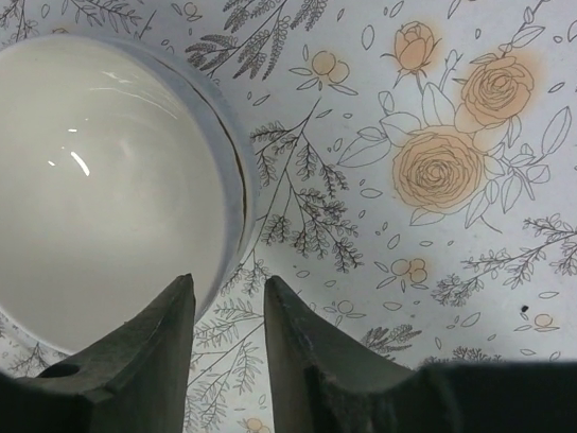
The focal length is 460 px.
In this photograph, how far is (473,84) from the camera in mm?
208

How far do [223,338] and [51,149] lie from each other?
147mm

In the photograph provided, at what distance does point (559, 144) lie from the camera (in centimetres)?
21.2

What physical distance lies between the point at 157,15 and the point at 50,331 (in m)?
0.153

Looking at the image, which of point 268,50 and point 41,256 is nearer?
point 41,256

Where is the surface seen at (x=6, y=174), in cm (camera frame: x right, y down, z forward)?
(-11.5, -1.7, 17.4)

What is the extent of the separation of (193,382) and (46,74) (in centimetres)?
20.5

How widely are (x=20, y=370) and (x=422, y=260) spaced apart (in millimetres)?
285

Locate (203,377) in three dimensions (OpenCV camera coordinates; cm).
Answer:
(-5.4, 10.2, 28.4)

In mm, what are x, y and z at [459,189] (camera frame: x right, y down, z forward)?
(78, -12, 224)

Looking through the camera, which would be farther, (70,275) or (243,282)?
(243,282)

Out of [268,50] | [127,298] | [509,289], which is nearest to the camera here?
[127,298]

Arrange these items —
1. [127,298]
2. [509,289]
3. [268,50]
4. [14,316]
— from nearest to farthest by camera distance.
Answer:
[14,316]
[127,298]
[268,50]
[509,289]

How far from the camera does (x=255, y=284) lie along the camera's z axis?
25.6 cm

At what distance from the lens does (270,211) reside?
240mm

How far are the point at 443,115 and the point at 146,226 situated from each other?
0.143 metres

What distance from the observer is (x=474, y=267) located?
0.235 meters

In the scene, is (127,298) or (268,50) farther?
(268,50)

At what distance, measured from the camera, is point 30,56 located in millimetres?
147

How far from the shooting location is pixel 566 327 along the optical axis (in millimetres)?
239

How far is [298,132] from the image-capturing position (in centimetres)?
22.5

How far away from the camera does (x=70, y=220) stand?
19.5 centimetres

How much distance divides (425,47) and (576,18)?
5.5 cm
